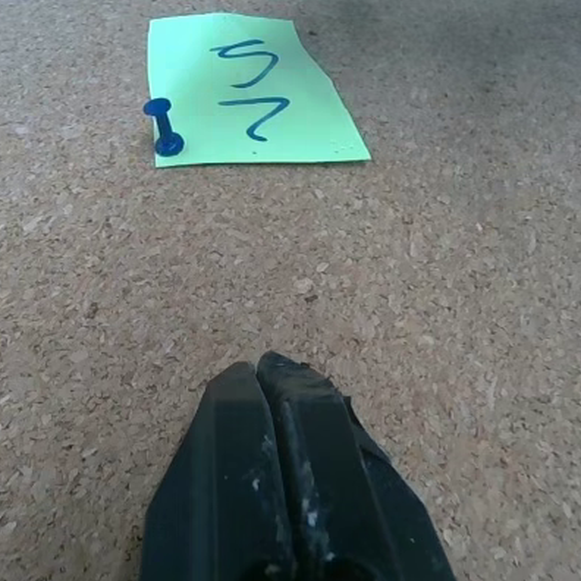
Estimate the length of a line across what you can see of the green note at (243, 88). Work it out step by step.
Real size ≈ 5.4 cm
Opposite edges: (148, 92), (333, 86)
Apparent size = sqrt((333 - 148)^2 + (92 - 86)^2) = 185 px
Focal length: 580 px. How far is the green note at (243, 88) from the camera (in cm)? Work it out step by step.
Distance = focal length * real size / apparent size = 580 * 5.4 / 185 = 16.9 cm
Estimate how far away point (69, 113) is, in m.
0.16
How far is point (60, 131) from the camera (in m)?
0.15
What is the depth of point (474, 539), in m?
0.09
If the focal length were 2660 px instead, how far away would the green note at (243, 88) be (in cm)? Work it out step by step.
Distance = focal length * real size / apparent size = 2660 * 5.4 / 185 = 77.6 cm
